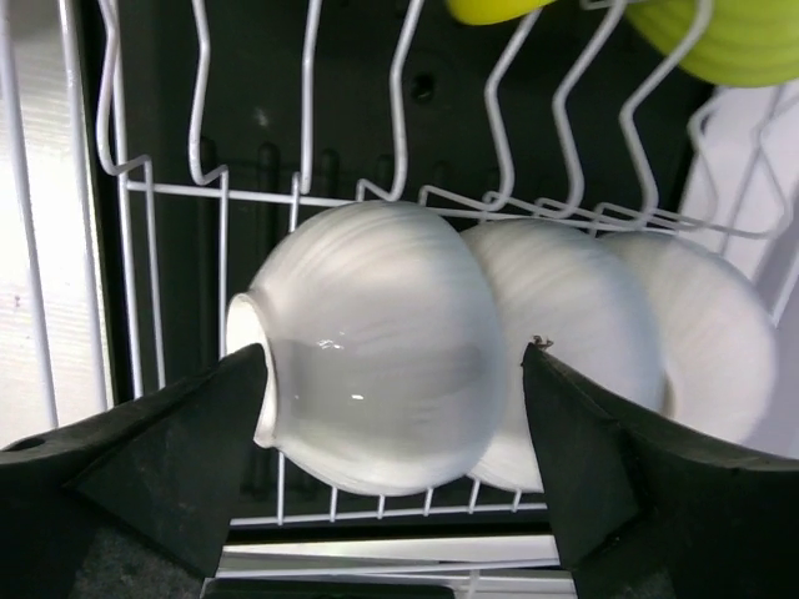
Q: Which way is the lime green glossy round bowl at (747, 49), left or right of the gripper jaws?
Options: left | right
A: right
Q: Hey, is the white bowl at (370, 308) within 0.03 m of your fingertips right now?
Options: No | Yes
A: Yes
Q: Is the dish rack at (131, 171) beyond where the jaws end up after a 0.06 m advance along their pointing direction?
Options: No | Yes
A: Yes
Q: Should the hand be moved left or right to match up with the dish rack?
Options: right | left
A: left
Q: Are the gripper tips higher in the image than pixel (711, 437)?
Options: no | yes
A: yes
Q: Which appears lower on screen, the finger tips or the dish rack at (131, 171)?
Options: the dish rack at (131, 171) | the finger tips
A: the finger tips
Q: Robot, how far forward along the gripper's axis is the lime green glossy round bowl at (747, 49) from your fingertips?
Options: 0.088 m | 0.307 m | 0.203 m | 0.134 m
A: 0.088 m
